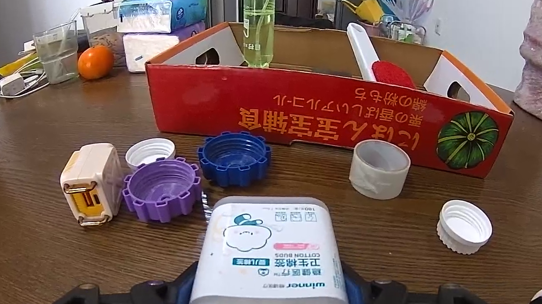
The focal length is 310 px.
Prompt: If the white lid at (465, 228) were slid straight up to the top edge of the photo, would it still be in the left half?
Response: no

Prompt: If a waterline drawn on the image rose steadily from its bottom edge, which of the blue lid at (243, 153) or the white lid at (465, 228) would it reach last?
Response: the blue lid

Prompt: With y measured upward from the image's bottom edge, is the y of the white lid at (465, 228) greater than the y of the blue lid at (243, 153)?
Response: no

Prompt: Which side of the white lid at (465, 228) do I nudge, right or left, so it ends up closer to the middle of the image?
Response: right

